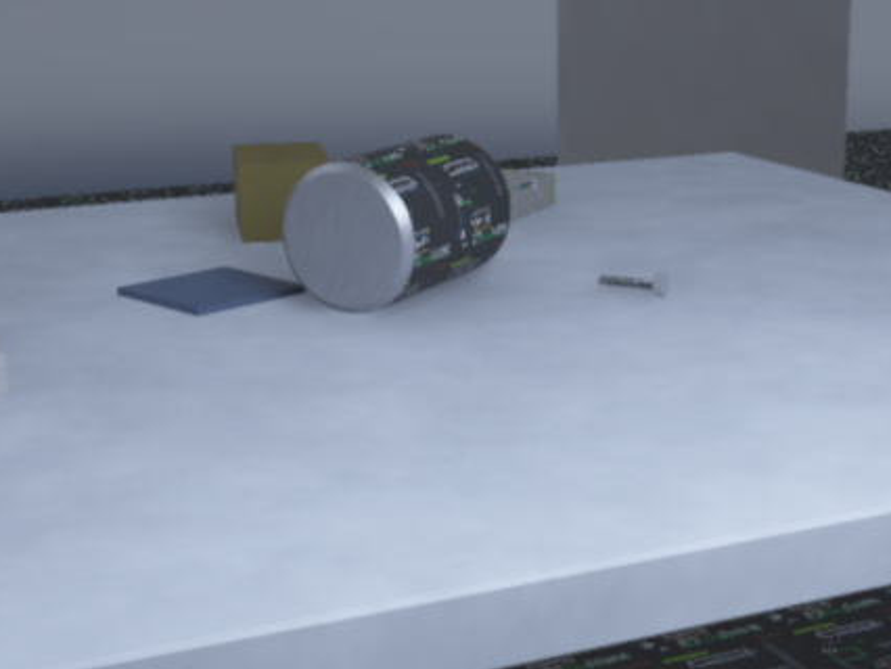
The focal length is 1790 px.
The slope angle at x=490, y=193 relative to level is 72 degrees.
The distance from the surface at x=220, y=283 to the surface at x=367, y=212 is 112 mm.
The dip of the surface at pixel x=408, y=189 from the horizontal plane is 49 degrees.
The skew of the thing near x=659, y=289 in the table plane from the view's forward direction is 62 degrees.
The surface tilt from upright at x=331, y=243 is 0 degrees.
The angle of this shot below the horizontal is 14 degrees.
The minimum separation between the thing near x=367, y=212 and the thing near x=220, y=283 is 18 mm.
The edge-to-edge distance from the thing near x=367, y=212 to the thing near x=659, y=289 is 58 mm.
